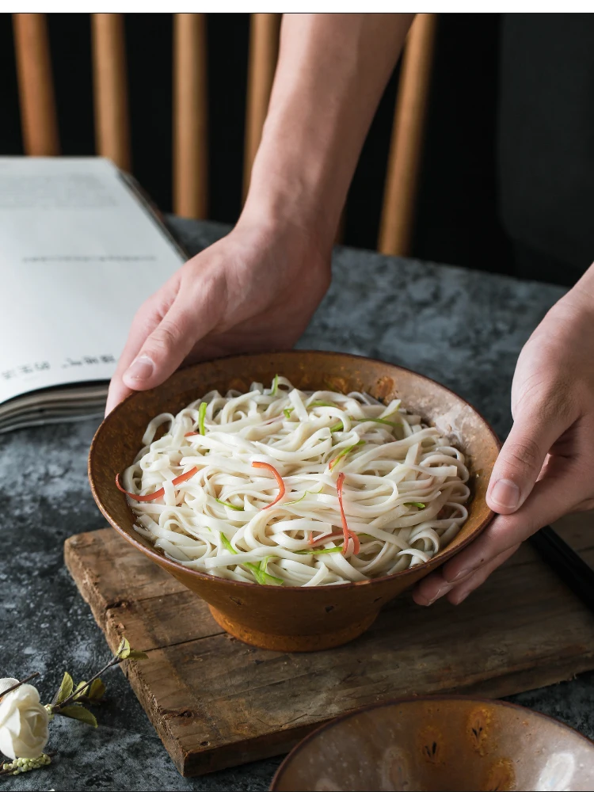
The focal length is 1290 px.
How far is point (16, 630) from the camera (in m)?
0.647
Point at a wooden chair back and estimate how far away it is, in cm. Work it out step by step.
Location: (196, 105)
Endpoints: (19, 77), (421, 140)
Apparent size = √((421 − 19)² + (140 − 77)²) = 407 px
Actual size ≈ 42.2 cm
Depth = focal length × actual size / apparent size = 1290 × 42.2 / 407 = 133.8 cm
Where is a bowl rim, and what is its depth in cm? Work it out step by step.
Location: (242, 584)
Endpoints: (90, 485), (499, 447)
Apparent size = √((499 − 90)² + (485 − 447)²) = 411 px
Actual size ≈ 18.7 cm
Depth = focal length × actual size / apparent size = 1290 × 18.7 / 411 = 58.7 cm
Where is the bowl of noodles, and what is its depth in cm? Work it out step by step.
Location: (295, 487)
Endpoints: (92, 484), (485, 490)
Apparent size = √((485 − 92)² + (490 − 484)²) = 393 px
Actual size ≈ 20.0 cm
Depth = focal length × actual size / apparent size = 1290 × 20.0 / 393 = 65.6 cm
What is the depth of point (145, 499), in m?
0.651
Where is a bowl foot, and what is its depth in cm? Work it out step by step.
Location: (292, 640)
Endpoints: (213, 618), (363, 632)
Apparent size = √((363 − 213)² + (632 − 618)²) = 151 px
Actual size ≈ 7.4 cm
Depth = focal length × actual size / apparent size = 1290 × 7.4 / 151 = 63.2 cm
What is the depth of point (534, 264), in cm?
118.8
